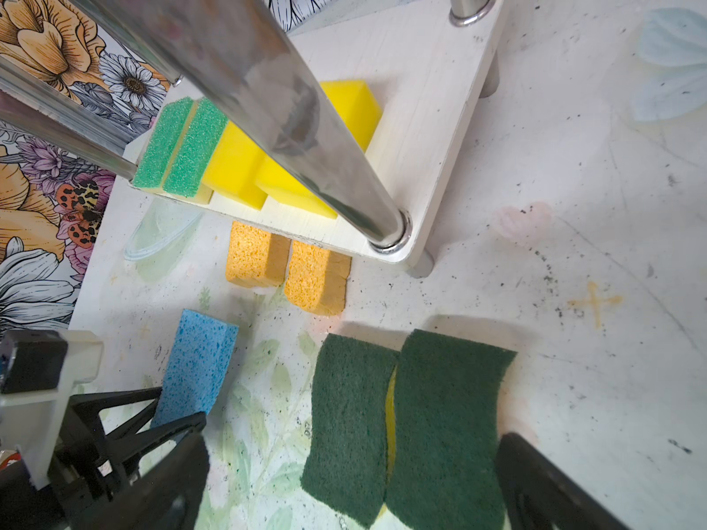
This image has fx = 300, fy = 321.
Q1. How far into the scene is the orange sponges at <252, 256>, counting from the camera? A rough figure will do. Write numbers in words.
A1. Thirty-one centimetres

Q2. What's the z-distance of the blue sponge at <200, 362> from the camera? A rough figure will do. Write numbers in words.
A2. Twenty-eight centimetres

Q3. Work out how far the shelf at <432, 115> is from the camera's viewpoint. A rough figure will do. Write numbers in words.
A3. Twenty centimetres

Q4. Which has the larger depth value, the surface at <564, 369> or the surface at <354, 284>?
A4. The surface at <354, 284>

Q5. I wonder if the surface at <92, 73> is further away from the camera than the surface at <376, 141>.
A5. Yes

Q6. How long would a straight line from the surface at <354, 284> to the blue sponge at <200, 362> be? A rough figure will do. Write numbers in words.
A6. Sixteen centimetres

